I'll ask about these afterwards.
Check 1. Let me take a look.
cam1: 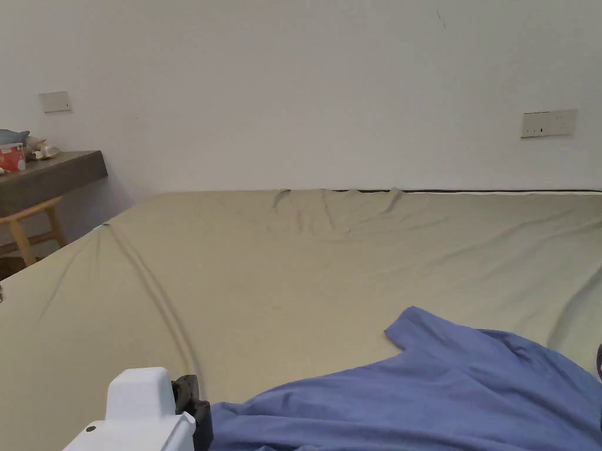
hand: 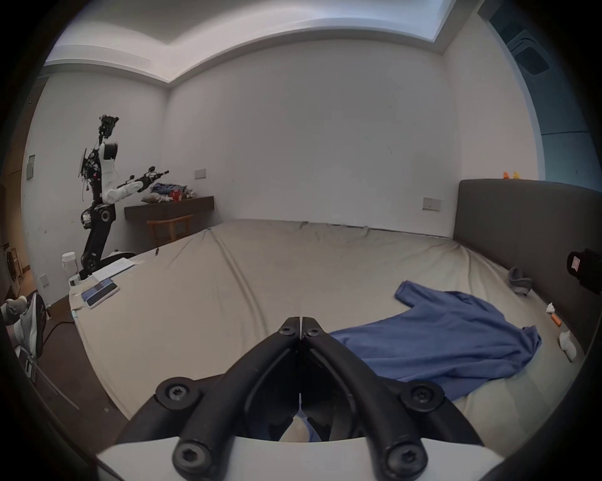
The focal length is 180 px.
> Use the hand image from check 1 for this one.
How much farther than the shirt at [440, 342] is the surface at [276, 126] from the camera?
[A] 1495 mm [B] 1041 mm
[B]
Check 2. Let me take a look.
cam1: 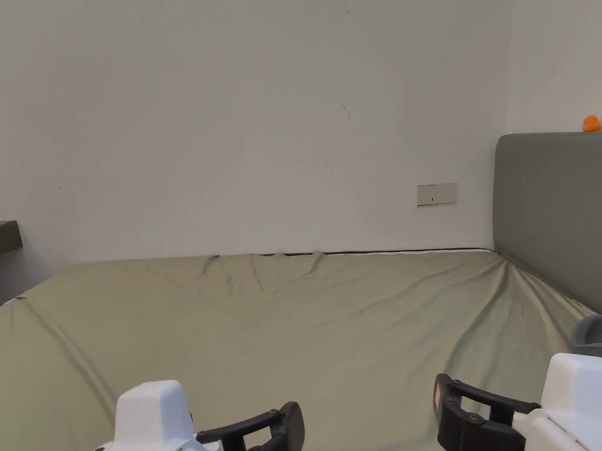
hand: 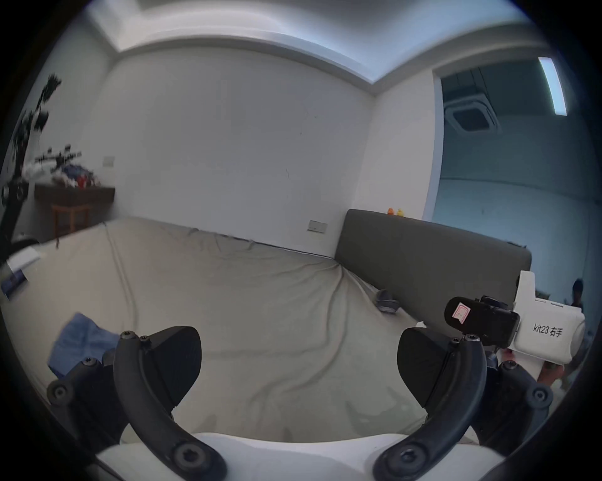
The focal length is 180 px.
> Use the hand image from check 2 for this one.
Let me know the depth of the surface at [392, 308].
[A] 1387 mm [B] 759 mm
[B]
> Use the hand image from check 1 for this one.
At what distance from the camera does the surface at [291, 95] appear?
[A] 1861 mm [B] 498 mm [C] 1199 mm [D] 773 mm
[C]
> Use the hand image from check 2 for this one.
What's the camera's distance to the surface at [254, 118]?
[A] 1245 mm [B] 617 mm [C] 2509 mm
[A]
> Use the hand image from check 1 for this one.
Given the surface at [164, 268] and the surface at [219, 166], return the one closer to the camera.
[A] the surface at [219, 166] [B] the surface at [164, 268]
[B]
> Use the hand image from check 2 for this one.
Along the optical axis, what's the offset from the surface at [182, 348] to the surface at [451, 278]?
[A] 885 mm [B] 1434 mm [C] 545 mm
[C]
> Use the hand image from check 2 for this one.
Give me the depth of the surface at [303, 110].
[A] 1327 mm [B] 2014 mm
[A]
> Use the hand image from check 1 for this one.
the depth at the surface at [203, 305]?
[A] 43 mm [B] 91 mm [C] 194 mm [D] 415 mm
[D]
